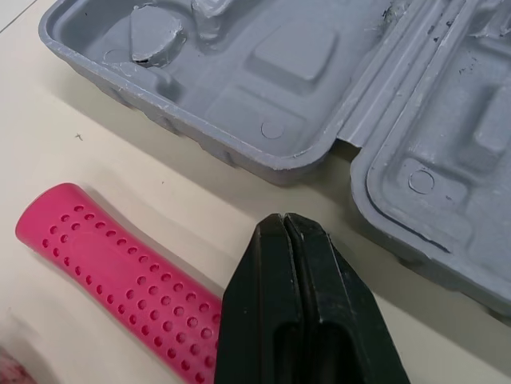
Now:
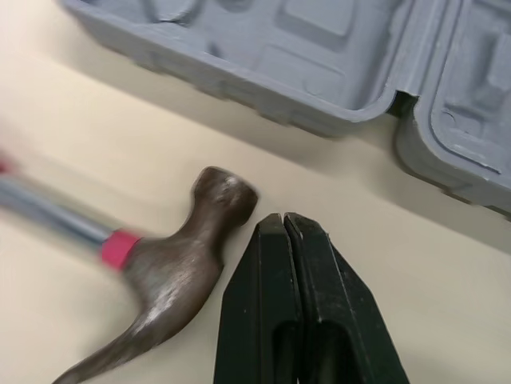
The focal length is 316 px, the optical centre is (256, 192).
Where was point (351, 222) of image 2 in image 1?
out of view
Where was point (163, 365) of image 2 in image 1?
out of view
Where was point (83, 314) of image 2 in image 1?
out of view
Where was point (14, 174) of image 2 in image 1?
out of view
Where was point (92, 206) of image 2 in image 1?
out of view
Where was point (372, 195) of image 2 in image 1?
out of view
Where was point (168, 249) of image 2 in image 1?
out of view
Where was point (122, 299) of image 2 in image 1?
out of view
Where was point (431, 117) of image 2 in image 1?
moved
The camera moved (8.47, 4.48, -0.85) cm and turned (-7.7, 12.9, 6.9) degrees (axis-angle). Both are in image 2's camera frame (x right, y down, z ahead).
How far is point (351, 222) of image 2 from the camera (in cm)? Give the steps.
In image 1: out of view, so can't triangulate
Depth ≈ 10.9 cm
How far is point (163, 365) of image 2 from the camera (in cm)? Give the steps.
In image 1: out of view, so can't triangulate
Depth ≈ 9.3 cm
